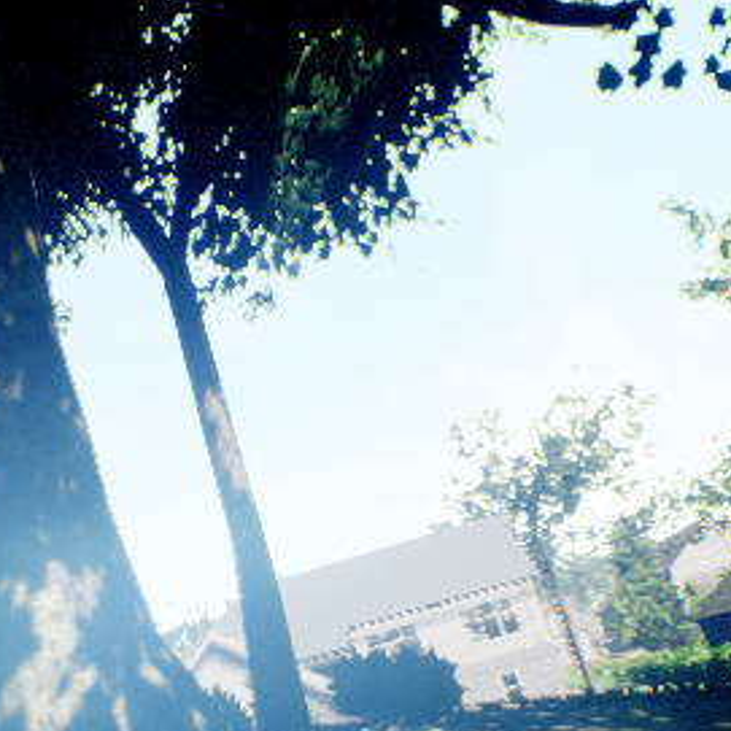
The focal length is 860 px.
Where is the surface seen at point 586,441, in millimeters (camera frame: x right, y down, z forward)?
(14509, 5718, 63347)

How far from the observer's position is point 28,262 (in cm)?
1041

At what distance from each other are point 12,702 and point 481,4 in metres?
9.60

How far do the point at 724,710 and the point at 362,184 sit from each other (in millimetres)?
12275

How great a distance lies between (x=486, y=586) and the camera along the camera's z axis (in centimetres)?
4615

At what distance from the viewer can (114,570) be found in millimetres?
9507

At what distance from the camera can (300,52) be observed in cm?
1506

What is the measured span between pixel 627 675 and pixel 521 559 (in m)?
25.3

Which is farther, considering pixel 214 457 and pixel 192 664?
pixel 192 664

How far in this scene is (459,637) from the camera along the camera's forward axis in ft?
149

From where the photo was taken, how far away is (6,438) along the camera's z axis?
9.23 meters

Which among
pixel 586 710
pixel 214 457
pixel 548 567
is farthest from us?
pixel 548 567

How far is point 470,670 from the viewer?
44.8m

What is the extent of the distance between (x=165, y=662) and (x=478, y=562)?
4073cm

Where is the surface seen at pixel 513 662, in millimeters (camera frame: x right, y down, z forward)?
(7632, 15410, 44921)

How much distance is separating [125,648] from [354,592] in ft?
134

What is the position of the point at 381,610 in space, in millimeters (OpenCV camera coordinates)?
(937, 13270, 46174)

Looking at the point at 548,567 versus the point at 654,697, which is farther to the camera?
the point at 548,567

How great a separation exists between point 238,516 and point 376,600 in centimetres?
3456

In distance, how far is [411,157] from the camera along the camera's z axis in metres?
16.1

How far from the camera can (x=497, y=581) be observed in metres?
46.4

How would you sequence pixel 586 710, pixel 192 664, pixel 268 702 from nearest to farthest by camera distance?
pixel 586 710, pixel 268 702, pixel 192 664
